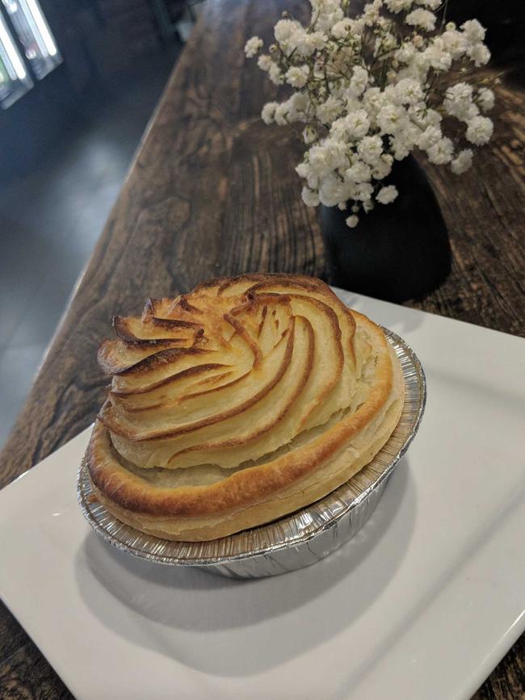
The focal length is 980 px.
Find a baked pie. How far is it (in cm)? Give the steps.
Location: (238, 405)
Endpoints: (90, 471), (386, 340)
Apparent span = √((386 - 90)² + (471 - 340)²) = 324 px
Physical span ≈ 11.9 cm
Distance from the camera = focal length · physical span / apparent span = 980 · 11.9 / 324 = 36.0 cm
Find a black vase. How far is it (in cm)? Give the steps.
Location: (391, 241)
Endpoints: (344, 288), (434, 198)
Apparent span = √((434 - 344)² + (288 - 198)²) = 127 px
Physical span ≈ 5.9 cm
Distance from the camera = focal length · physical span / apparent span = 980 · 5.9 / 127 = 45.5 cm
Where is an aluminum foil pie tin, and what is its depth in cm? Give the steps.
Location: (288, 530)
Endpoints: (145, 559), (417, 430)
Apparent span = √((417 - 145)² + (559 - 430)²) = 301 px
Physical span ≈ 10.9 cm
Distance from the camera = focal length · physical span / apparent span = 980 · 10.9 / 301 = 35.5 cm
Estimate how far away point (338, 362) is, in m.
0.360
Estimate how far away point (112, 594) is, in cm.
38.4
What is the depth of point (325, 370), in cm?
36.0
